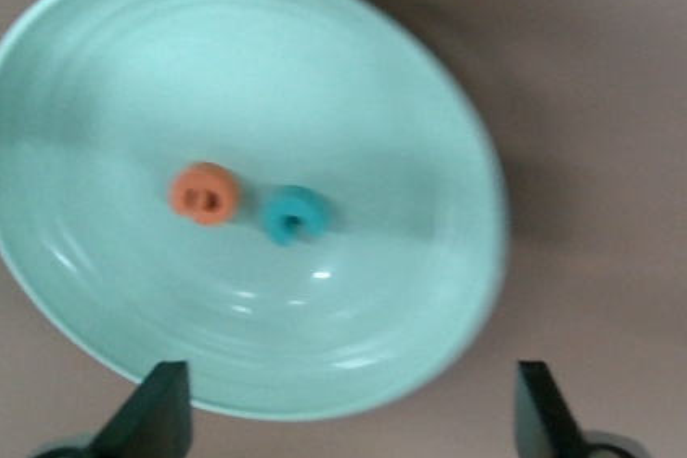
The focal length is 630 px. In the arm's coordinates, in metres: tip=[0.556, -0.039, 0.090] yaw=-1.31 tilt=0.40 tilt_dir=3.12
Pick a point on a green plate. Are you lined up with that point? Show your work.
Green plate: pixel (62, 73)
Where the gripper would land: (391, 204)
Error right in the image ≈ -0.119 m
Error up in the image ≈ 0.051 m
Image right, in the arm's axes = (cos(yaw), sin(yaw)) = (cos(-1.31), sin(-1.31)) = (0.258, -0.966)
Image up, in the arm's axes = (-sin(yaw), cos(yaw)) = (0.966, 0.258)
Move = error right · image right + error up · image up = -0.119 · (0.258, -0.966) + 0.051 · (0.966, 0.258) = (0.019, 0.128) m
Goal = tip + move = (0.556, -0.039) + (0.019, 0.128) = (0.575, 0.089) m
Distance to move = √(0.019² + 0.128²) = 0.129 m
Lined up (within 0.02 m)? 0.129 ≥ 0.02, so no
